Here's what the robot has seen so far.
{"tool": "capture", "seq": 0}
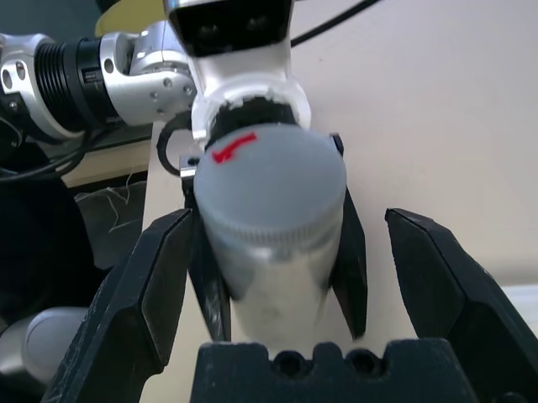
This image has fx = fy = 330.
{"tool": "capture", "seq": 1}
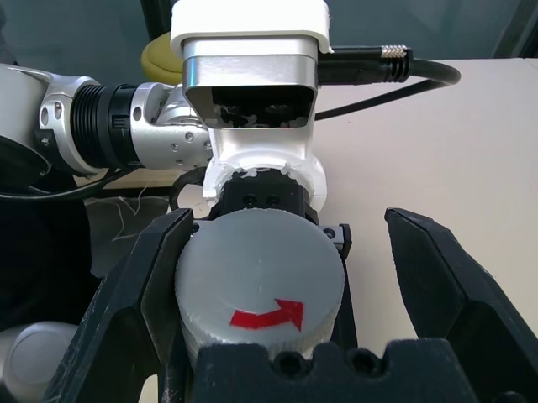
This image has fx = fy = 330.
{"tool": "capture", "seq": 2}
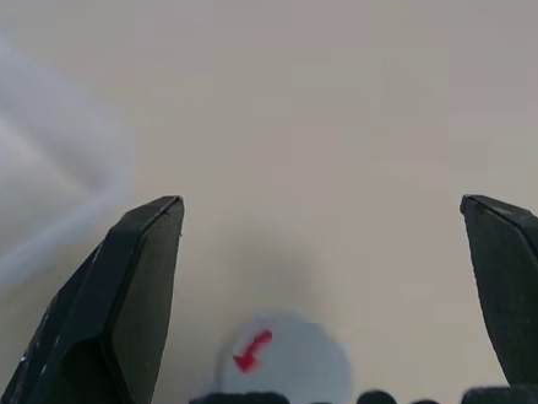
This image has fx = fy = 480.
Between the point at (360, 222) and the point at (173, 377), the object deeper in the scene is the point at (360, 222).
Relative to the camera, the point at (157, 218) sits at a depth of 0.108 metres.
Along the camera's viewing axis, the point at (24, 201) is 0.225 metres out.
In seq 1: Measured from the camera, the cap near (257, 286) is 0.095 metres away.
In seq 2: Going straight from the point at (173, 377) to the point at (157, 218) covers 0.102 metres.
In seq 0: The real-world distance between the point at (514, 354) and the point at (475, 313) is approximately 0.011 metres.
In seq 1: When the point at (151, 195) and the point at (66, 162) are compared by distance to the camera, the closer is the point at (66, 162).
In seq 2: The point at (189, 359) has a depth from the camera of 0.192 metres.
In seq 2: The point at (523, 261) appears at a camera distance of 0.092 metres.
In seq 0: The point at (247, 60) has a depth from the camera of 0.158 metres.
